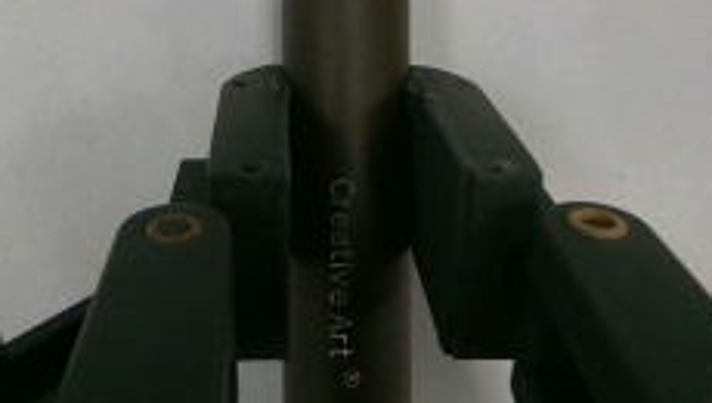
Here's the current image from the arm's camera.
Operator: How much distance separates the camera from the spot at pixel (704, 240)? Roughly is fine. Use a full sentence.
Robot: From the viewpoint of this photo, the spot at pixel (704, 240) is 12 cm away.
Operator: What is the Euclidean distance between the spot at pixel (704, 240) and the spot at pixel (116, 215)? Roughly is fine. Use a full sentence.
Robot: The real-world distance between the spot at pixel (704, 240) and the spot at pixel (116, 215) is approximately 10 cm.
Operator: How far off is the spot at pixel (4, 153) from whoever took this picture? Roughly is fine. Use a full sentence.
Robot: Judging by eye, the spot at pixel (4, 153) is 10 cm from the camera.
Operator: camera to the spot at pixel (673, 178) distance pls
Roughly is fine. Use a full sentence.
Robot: In camera coordinates, the spot at pixel (673, 178) has a depth of 12 cm.
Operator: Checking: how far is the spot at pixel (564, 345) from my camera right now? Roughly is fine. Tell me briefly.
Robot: The depth of the spot at pixel (564, 345) is 7 cm.
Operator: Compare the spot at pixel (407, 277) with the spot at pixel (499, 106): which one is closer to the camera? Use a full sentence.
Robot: Between the spot at pixel (499, 106) and the spot at pixel (407, 277), the nearer to the camera turns out to be the spot at pixel (407, 277).
